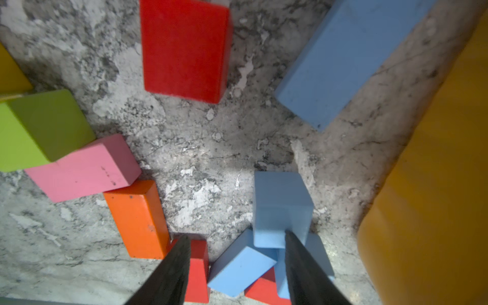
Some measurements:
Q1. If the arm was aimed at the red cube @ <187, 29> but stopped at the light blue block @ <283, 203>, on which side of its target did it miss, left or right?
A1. right

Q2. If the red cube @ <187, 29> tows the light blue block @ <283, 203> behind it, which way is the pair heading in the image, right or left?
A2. left

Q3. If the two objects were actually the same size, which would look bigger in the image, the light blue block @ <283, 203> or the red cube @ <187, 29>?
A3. the red cube

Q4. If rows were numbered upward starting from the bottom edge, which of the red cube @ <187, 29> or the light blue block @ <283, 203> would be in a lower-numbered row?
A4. the light blue block

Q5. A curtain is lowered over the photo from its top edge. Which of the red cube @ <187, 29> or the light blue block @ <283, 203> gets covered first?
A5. the red cube

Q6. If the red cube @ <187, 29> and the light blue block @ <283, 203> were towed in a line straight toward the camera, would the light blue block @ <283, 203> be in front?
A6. no

